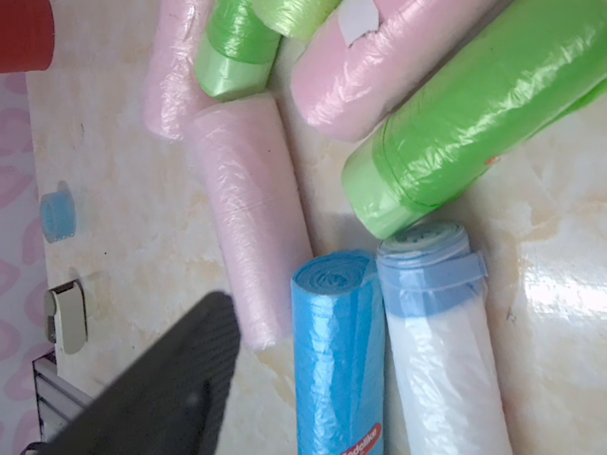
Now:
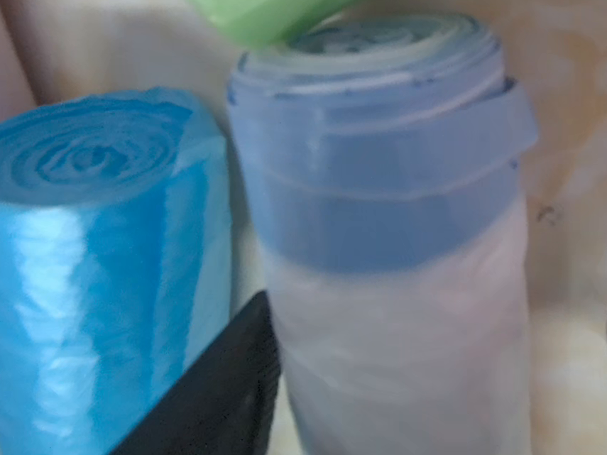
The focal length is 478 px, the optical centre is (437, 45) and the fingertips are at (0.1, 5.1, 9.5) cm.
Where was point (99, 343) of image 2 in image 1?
[335, 355]
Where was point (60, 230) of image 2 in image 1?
[326, 304]
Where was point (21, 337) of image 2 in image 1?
[310, 347]
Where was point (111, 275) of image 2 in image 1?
[340, 325]
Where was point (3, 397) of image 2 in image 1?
[300, 375]
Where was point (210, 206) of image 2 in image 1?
[374, 300]
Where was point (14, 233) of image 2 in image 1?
[312, 304]
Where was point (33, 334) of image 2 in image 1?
[314, 347]
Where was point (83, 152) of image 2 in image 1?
[331, 276]
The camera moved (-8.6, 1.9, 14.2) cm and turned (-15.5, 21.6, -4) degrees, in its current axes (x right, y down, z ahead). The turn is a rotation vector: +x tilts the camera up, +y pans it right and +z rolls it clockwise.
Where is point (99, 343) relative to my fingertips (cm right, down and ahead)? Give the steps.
Same point in image 1: (335, 355)
Lens distortion: small, but non-square pixels can throw off triangulation
Estimated depth ≈ 9.4 cm
Right of the camera ≈ -6.7 cm
Down from the camera ≈ 5.5 cm
Offset = (right, down, depth) − fingertips = (-6.7, 5.5, 9.4) − (0.1, 5.1, 9.5) = (-6.8, 0.4, -0.1) cm
Between the fingers? no
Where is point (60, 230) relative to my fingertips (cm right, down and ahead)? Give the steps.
Same point in image 1: (326, 304)
Lens distortion: small, but non-square pixels can throw off triangulation
Estimated depth ≈ 8.6 cm
Right of the camera ≈ -6.8 cm
Down from the camera ≈ 3.1 cm
Offset = (right, down, depth) − fingertips = (-6.8, 3.1, 8.6) − (0.1, 5.1, 9.5) = (-6.9, -2.0, -0.9) cm
Between the fingers? no
